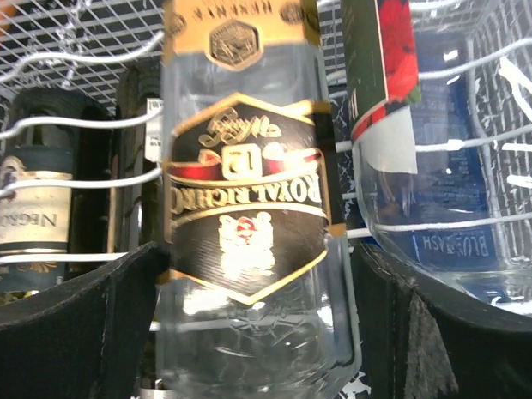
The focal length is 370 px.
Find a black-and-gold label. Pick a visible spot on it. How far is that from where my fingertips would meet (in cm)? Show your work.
Where the fingertips would meet: at (258, 252), depth ≈ 14.9 cm
Black-and-gold label: at (250, 180), depth ≈ 12.3 cm
Ahead = object depth − fingertip depth = 12.3 − 14.9 = -2.6 cm
Right of the fingertips ≈ -0.1 cm
Down from the fingertips ≈ -2.7 cm
Distance = √(ahead² + right² + down²) = √((-2.6)² + (-0.1)² + (-2.7)²) = 3.7 cm
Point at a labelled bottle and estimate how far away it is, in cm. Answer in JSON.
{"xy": [257, 350], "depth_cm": 11.7}
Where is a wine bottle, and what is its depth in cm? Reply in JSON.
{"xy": [51, 219], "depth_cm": 25.0}
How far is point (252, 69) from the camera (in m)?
0.13
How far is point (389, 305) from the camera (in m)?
0.11
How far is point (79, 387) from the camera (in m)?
0.09
